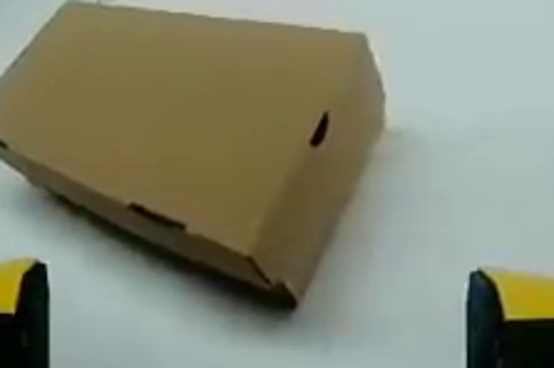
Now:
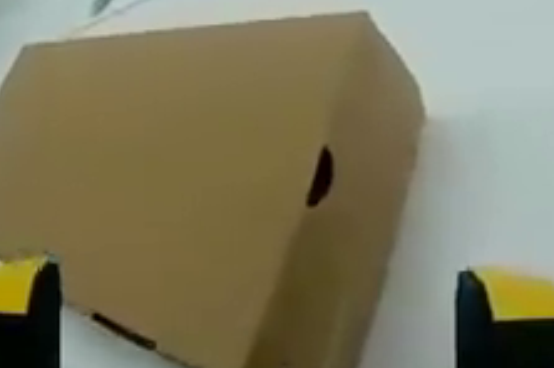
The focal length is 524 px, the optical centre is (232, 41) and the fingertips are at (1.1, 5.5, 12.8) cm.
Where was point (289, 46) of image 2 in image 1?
[305, 44]
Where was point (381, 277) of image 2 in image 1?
[334, 224]
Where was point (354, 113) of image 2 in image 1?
[346, 101]
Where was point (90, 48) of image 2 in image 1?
[127, 15]
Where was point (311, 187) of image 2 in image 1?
[314, 133]
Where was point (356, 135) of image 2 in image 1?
[344, 117]
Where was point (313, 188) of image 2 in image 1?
[315, 134]
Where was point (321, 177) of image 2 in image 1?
[321, 130]
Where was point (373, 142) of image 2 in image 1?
[354, 126]
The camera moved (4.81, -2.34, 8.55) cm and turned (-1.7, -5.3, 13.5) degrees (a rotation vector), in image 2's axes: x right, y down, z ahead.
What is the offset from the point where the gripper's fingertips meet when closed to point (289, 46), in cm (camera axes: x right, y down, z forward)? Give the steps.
Same point in image 1: (305, 44)
Lens distortion: small
Corrected for the turn = (305, 44) rotated by (1.7, 5.3, -13.5) degrees = (352, 5)
Disparity in x = 352 - 289 = 63 px
Pixels from centre = 352 - 232 = 120 px
Depth = (focal length * move right - pixels from centre * move ahead) / disparity = (524 * 4.81 - 120 * 8.55) / 63 = (2520.44 - 1026) / 63 = 1494.44 / 63 = 23.7 cm
Right of the camera = (x - centre x) * depth / focal length = (289 - 232) * 23.7 / 524 = 2.6 cm
Down from the camera = (y - centre y) * depth / focal length = (46 - 41) * 23.7 / 524 = 0.2 cm
Offset = (right, down, depth) - fingertips = (2.6, 0.2, 23.7) - (1.1, 5.5, 12.8) = (1.5, -5.3, 10.9) cm
Between the fingers? no
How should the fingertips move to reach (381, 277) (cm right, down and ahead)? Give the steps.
Same point in image 1: (334, 224)
Lens distortion: too large to triangulate
Depth by eye ≈ 22.2 cm
Right of the camera ≈ 7.0 cm
Down from the camera ≈ 11.1 cm
Offset = (right, down, depth) - fingertips = (7.0, 11.1, 22.2) - (1.1, 5.5, 12.8) = (5.9, 5.6, 9.4) cm
Between the fingers? no
